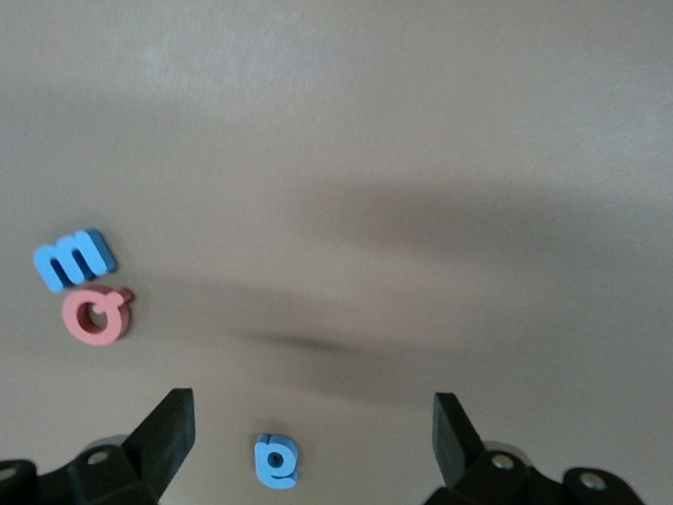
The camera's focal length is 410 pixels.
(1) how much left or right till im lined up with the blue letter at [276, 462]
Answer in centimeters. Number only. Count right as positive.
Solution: -2.7
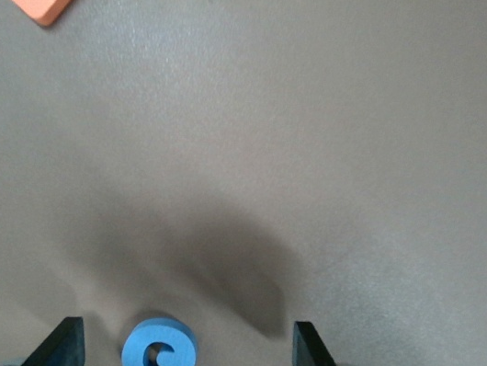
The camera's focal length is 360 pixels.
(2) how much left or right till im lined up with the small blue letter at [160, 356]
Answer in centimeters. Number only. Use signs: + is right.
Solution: -1.2
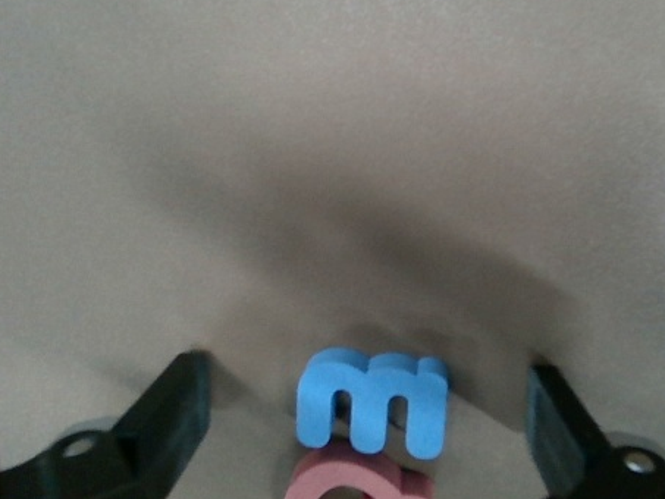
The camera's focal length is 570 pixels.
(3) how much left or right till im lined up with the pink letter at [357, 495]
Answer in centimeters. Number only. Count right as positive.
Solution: -0.2
